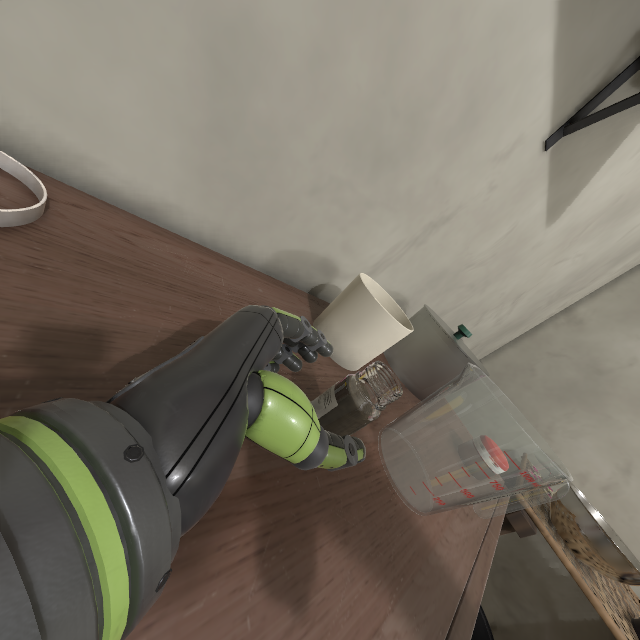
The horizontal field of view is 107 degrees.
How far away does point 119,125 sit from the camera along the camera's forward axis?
0.211 meters

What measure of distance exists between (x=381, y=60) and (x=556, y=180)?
0.486 m

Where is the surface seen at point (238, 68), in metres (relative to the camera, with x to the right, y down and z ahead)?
(-0.074, -0.227, 0.212)

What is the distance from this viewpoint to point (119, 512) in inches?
1.86

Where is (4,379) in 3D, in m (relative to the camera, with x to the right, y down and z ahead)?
(-0.157, 0.030, 0.117)

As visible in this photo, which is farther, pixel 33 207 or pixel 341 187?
pixel 341 187

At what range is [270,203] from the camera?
0.311 m

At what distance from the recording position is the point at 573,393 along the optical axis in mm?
1233

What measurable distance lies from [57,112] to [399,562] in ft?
1.568

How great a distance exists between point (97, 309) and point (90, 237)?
84 millimetres

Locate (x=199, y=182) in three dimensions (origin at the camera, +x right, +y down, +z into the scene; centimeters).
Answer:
(-13.6, -15.6, 26.5)

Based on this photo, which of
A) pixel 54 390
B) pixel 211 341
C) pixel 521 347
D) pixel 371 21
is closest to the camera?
pixel 211 341

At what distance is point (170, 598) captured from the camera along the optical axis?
10.8 cm

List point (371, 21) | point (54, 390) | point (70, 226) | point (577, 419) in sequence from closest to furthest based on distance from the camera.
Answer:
point (54, 390) < point (70, 226) < point (371, 21) < point (577, 419)

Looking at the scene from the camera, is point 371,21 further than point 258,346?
Yes

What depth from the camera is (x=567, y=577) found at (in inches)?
43.68

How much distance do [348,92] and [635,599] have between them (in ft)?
6.141

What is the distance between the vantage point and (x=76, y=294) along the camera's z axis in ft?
0.545

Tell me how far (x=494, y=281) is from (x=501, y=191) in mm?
371

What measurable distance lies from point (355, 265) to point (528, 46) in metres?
0.336

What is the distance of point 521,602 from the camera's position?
3.883 feet

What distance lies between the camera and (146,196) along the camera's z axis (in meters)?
0.257

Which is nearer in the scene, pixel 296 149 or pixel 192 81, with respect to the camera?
pixel 192 81
